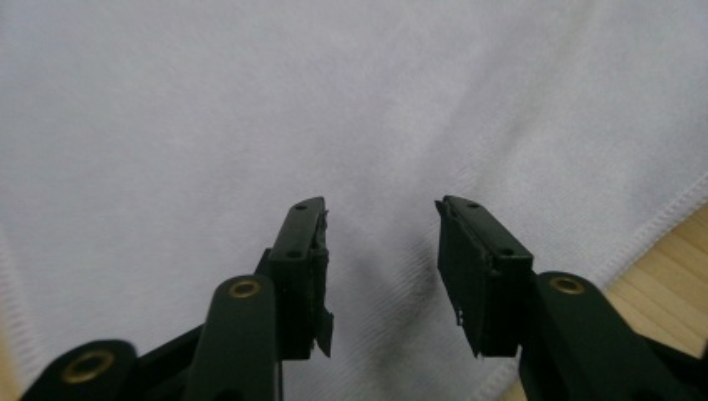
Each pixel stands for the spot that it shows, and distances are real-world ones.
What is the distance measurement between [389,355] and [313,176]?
0.262ft

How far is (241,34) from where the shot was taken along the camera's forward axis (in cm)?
18.9

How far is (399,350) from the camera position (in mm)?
112

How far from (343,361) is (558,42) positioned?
18.6 cm

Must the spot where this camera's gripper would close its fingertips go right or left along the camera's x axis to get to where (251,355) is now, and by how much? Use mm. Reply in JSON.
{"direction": "left", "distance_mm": 24}

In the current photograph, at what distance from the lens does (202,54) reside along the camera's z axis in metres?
0.183

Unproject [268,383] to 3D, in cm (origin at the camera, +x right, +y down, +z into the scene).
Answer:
(-1.1, 2.5, 4.9)

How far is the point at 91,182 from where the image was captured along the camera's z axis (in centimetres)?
15.0

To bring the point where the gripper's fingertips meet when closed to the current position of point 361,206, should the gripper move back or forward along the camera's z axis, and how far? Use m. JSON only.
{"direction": "forward", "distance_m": 0.038}

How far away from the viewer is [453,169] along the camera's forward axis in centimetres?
15.3

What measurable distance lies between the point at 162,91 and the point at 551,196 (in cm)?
17.9

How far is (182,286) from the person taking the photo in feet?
0.433

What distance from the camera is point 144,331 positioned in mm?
111

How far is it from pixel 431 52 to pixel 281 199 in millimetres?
109

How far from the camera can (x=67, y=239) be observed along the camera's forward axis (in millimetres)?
140

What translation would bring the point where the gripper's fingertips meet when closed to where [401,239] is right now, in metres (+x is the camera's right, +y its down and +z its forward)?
(0.009, 0.006, 0.024)

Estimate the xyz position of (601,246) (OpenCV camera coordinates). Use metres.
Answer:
(0.092, 0.017, 0.133)

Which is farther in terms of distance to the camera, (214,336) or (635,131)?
(635,131)

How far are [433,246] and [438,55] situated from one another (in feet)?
0.346

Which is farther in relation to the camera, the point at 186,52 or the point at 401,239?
the point at 186,52

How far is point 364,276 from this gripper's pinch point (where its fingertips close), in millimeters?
24

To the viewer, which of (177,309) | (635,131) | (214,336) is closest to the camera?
(214,336)

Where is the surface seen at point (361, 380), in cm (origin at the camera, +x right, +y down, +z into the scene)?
(0.3, 5.2, 10.6)

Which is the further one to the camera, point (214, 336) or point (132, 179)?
point (132, 179)

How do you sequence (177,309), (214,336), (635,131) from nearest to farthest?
1. (214,336)
2. (177,309)
3. (635,131)

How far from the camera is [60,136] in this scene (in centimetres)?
15.8

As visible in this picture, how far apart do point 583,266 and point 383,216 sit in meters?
0.073
